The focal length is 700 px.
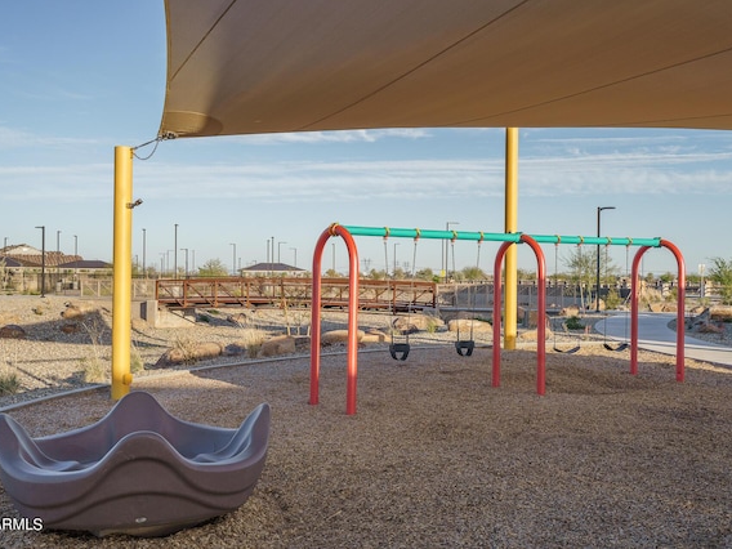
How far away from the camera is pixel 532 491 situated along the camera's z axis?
14.0 ft

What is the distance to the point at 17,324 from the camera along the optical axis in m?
21.1

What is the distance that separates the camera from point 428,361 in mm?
10144

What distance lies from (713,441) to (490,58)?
358 centimetres

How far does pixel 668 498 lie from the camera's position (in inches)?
165

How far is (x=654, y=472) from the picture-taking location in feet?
15.6

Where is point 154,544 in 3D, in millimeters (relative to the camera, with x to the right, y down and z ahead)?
(-1034, 1317, 3390)

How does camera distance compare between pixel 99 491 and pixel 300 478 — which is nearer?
pixel 99 491

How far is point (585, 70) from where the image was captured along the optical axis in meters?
5.43

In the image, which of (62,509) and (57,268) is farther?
(57,268)

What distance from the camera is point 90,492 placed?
10.5 feet

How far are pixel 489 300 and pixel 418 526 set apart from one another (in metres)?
27.1

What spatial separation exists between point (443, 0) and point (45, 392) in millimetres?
6758

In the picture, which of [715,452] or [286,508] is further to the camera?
[715,452]

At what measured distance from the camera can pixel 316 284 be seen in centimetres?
719

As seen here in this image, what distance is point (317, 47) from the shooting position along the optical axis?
5.13 metres

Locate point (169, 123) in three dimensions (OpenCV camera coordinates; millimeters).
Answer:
(-1964, -1513, 6940)

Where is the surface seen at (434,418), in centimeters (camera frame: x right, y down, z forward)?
(63, 132, 637)

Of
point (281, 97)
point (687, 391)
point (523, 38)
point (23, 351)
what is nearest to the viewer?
point (523, 38)

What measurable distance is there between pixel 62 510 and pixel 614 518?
2.85 meters

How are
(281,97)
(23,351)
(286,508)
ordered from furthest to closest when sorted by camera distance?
(23,351) → (281,97) → (286,508)

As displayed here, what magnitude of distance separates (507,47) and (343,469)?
319cm

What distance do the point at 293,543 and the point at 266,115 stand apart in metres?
4.72
